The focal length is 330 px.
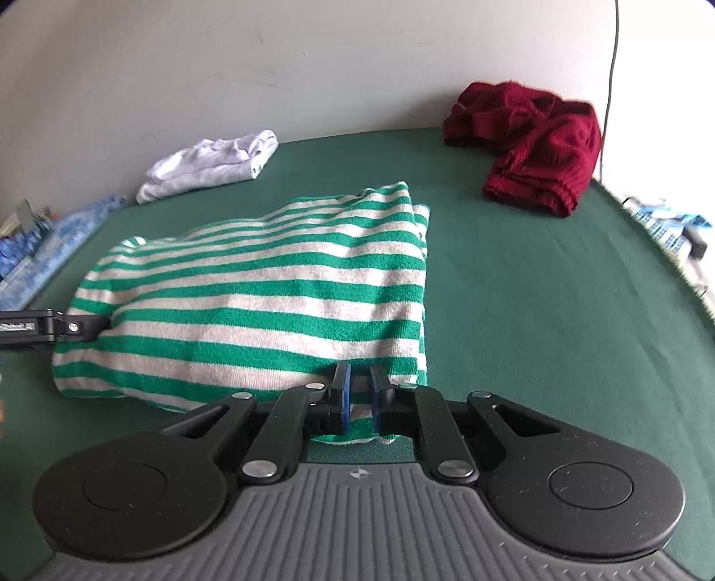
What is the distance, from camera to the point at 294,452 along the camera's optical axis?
64 millimetres

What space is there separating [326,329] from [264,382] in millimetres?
35

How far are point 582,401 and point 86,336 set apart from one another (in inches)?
11.61

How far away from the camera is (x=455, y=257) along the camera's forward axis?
263 millimetres

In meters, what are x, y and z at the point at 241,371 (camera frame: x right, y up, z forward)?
(-0.050, -0.031, 0.128)

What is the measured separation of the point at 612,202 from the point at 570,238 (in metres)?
0.136

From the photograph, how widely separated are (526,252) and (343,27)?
53.4cm

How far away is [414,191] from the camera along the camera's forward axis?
36.9 cm

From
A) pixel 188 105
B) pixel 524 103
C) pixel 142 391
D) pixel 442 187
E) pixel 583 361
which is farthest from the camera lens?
pixel 188 105

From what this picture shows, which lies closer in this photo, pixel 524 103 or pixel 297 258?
pixel 297 258

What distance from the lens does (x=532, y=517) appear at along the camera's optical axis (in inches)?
1.60

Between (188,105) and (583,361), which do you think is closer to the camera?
(583,361)

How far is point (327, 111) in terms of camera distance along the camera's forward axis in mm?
587

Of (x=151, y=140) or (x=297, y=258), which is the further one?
(x=151, y=140)

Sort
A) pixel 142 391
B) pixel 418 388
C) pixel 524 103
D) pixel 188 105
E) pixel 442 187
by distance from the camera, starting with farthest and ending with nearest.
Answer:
1. pixel 188 105
2. pixel 524 103
3. pixel 442 187
4. pixel 142 391
5. pixel 418 388

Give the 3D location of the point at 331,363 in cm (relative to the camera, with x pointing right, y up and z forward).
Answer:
(-1.3, -2.8, 13.5)

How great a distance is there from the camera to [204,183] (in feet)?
1.552

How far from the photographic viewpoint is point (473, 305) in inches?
8.65

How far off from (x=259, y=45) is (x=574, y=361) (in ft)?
2.287

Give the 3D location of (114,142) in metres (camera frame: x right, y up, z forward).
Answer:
(-0.630, 0.386, 0.606)

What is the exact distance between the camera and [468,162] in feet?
1.408

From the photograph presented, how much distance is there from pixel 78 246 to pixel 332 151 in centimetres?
56.2

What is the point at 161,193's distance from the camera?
0.481m
